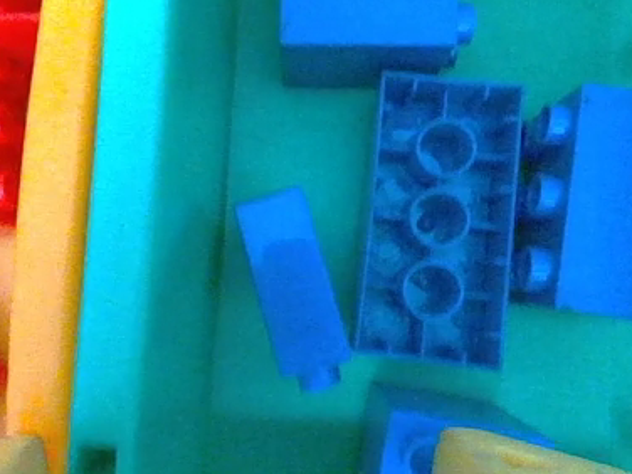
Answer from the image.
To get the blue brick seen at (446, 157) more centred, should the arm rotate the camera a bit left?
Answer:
No
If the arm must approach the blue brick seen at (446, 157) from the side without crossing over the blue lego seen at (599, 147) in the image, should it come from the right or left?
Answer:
Left
